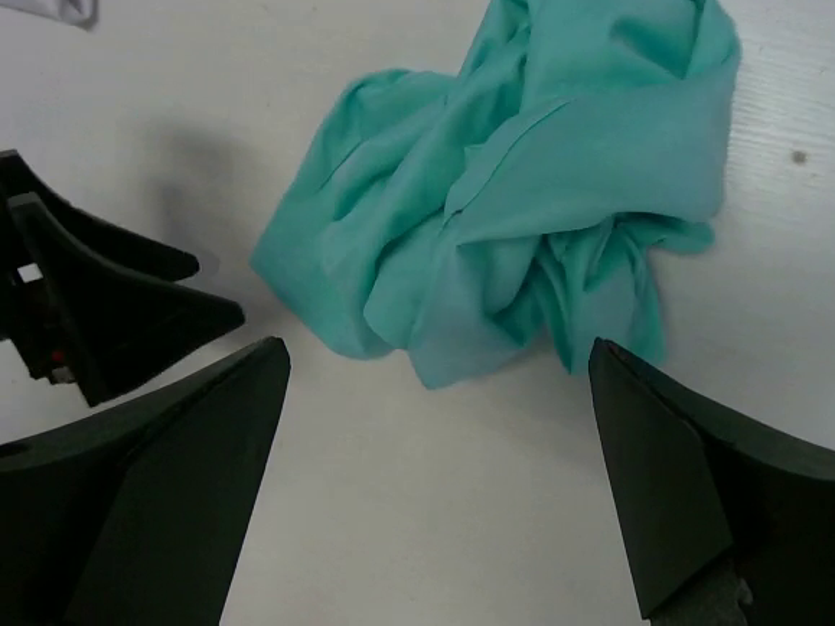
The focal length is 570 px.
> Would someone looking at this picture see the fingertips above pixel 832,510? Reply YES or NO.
YES
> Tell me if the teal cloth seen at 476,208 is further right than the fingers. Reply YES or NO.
YES
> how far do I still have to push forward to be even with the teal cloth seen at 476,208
0.076 m
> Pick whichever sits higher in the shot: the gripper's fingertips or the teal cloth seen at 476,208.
the teal cloth seen at 476,208
